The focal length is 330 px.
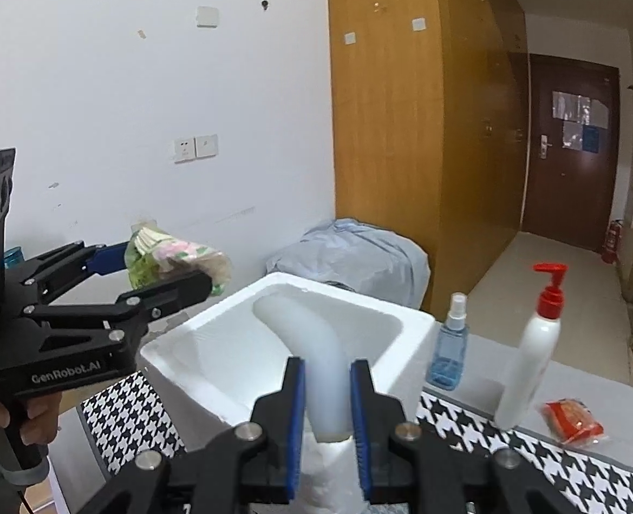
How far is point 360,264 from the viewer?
51.94 inches

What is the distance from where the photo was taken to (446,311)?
5.781ft

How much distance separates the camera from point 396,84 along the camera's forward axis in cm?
128.1

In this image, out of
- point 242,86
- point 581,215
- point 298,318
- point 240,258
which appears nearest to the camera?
point 298,318

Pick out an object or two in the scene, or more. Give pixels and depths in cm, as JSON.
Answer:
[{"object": "white bent tube", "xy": [310, 341], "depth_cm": 13.5}]

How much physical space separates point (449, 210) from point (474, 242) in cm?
56.8

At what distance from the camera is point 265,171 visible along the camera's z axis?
1371 mm

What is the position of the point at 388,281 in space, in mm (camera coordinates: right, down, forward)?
(285, 94, 1295)

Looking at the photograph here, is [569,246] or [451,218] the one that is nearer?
[451,218]

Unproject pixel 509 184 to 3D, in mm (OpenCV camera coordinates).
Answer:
(1597, -639, 2398)

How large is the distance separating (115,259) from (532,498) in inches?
9.68

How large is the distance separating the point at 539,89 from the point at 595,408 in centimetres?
360.6

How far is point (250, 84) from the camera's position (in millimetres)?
1197

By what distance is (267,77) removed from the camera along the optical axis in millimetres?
1241

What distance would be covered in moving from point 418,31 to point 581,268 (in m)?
2.547

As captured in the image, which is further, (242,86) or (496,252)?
(496,252)

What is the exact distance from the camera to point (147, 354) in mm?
228

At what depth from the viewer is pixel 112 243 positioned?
3.158 ft
